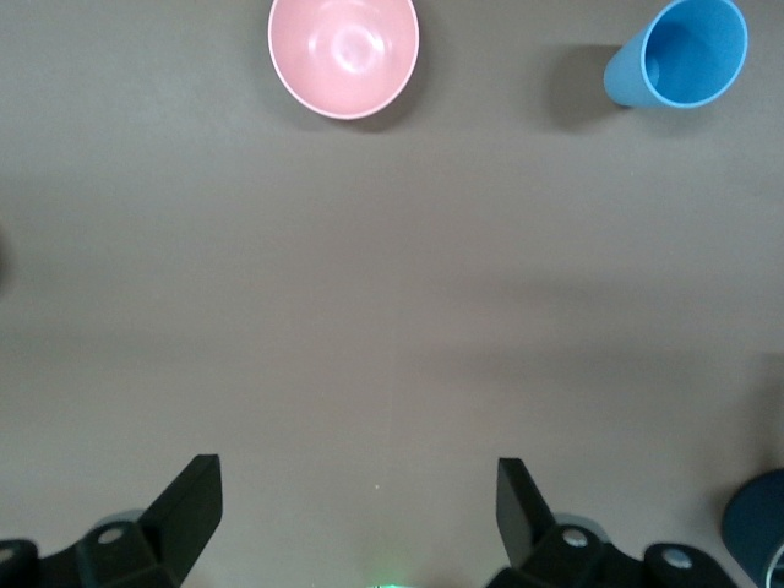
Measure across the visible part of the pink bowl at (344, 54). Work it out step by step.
True size ≈ 13.1 cm
Edges: (272, 59), (415, 59)
Apparent size = 415 - 272 = 143 px
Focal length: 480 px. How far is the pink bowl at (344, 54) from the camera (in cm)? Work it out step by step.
Distance from the camera = focal length × true size / apparent size = 480 × 13.1 / 143 = 44.0 cm
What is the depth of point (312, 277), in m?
0.531
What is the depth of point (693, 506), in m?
0.602
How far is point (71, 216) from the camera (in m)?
0.518
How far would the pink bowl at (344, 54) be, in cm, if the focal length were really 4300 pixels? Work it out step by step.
Distance from the camera = focal length × true size / apparent size = 4300 × 13.1 / 143 = 393.9 cm
